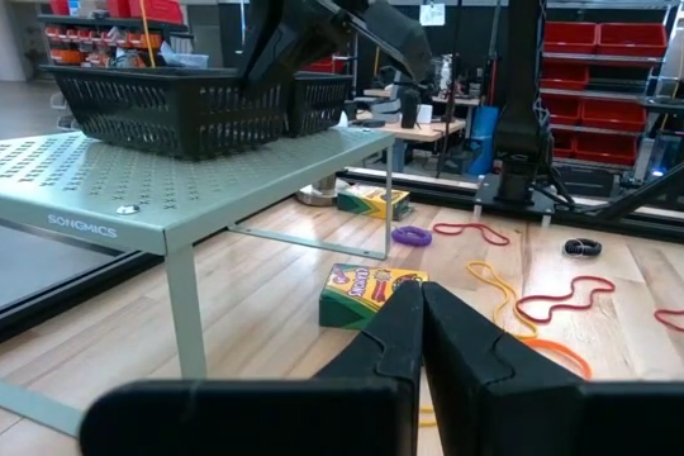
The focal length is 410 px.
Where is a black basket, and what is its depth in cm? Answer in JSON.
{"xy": [174, 112], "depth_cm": 26.7}
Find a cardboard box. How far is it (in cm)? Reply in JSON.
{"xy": [360, 285], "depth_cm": 38.2}
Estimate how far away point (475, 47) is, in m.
4.321
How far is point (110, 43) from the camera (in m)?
2.569
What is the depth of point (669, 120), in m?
3.679
